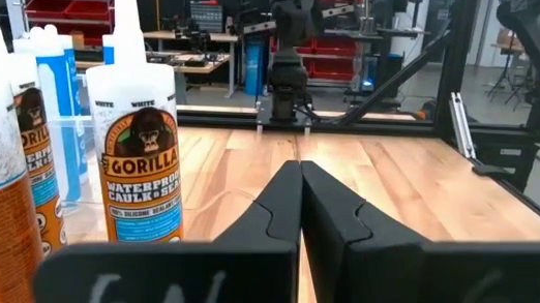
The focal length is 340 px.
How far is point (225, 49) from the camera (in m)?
4.273
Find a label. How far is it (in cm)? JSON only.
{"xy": [140, 177], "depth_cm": 19.6}
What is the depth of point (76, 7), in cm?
446.8
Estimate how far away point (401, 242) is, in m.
0.057
